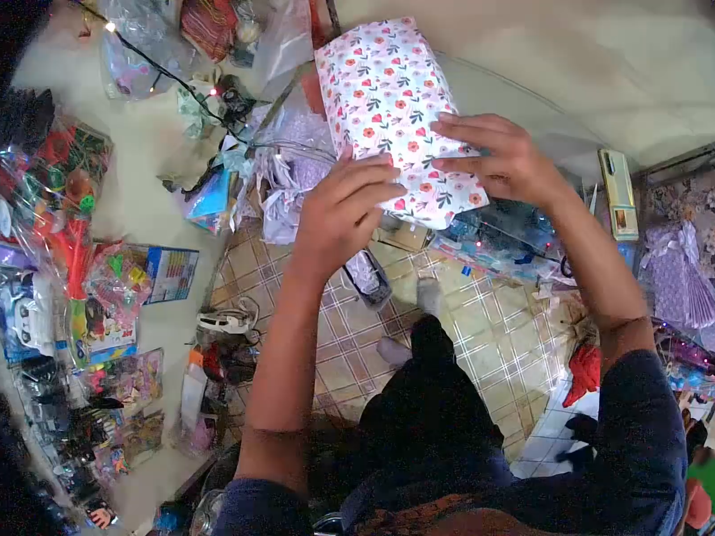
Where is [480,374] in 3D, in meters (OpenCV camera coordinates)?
(0.596, 0.537, 1.187)

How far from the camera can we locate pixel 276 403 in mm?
319

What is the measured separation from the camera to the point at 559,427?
44.42 inches

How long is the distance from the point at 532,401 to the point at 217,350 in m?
1.715

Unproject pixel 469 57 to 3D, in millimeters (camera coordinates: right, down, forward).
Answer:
(190, -385, 358)

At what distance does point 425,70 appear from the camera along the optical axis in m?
0.282

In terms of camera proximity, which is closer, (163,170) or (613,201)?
(613,201)

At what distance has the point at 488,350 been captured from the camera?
1187mm

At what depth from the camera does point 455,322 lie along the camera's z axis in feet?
4.010

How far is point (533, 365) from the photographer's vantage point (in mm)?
1159

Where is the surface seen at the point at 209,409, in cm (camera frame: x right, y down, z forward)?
(-83.4, 76.8, 120.1)

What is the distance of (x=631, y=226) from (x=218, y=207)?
1.057 metres

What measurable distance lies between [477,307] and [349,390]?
74.4 cm

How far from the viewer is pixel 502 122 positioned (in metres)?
0.241

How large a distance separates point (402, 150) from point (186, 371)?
1.553m

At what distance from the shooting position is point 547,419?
3.753 ft

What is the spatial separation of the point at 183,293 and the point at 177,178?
23.51 inches

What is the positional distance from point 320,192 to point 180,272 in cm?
108.8

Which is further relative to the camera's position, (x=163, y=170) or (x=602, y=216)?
(x=163, y=170)

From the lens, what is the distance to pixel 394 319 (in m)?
1.248
